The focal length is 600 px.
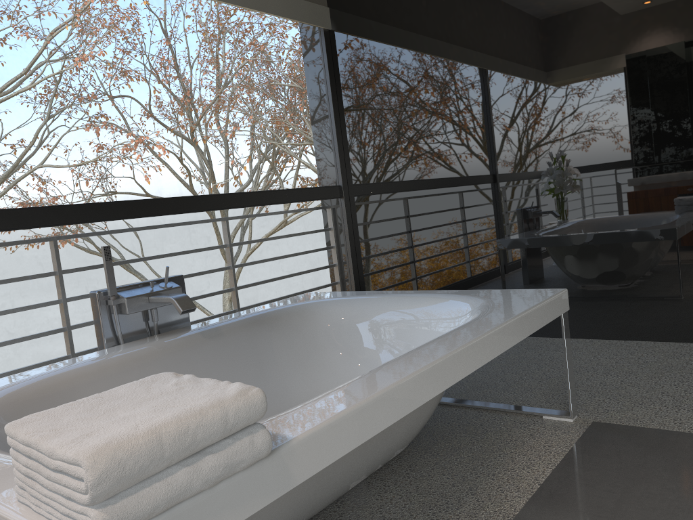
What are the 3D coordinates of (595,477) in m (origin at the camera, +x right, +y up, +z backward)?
(0.76, -0.69, -1.84)

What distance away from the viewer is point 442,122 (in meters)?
3.82

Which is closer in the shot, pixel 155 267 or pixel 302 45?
pixel 155 267

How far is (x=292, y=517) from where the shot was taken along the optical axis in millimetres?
1539

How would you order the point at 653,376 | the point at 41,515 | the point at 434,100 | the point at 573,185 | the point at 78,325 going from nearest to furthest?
the point at 41,515 < the point at 653,376 < the point at 573,185 < the point at 434,100 < the point at 78,325

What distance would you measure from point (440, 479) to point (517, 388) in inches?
36.8

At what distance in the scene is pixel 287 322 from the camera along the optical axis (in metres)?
2.66

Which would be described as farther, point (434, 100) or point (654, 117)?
point (434, 100)

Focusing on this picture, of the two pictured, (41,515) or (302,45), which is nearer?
(41,515)

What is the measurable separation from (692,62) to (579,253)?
111cm

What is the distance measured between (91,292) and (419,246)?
2.30 m

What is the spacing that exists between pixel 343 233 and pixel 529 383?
5759 mm

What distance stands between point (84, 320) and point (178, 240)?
0.97m

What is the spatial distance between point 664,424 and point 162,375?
6.06 feet

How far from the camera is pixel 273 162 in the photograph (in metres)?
17.6

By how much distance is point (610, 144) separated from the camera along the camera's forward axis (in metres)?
3.24

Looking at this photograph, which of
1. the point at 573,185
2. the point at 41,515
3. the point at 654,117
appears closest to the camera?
the point at 41,515

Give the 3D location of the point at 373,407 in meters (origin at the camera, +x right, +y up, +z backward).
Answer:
(0.06, -0.33, -1.29)

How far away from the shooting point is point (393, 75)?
400cm

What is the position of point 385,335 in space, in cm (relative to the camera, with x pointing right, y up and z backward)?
(17, -35, -261)

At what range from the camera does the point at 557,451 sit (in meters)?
2.05

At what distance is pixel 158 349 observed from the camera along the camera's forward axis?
221 cm

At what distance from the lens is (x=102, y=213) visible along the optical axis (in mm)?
2870
